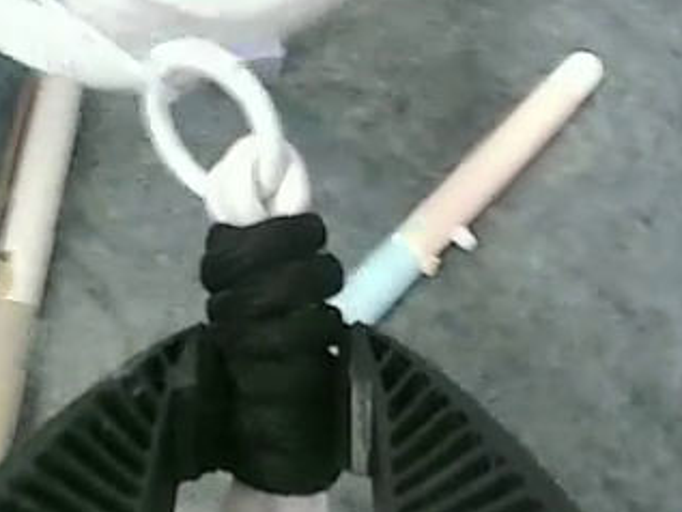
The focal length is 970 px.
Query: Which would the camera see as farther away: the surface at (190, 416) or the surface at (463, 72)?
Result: The surface at (463, 72) is deeper.
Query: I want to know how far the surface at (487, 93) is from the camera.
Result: Somewhere near 10.3 in.
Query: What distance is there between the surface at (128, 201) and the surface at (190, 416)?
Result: Looks like 5.0 in.
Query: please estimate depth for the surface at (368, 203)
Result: 9.7 in from the camera.
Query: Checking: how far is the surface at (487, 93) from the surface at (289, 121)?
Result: I'd say 2.2 in.
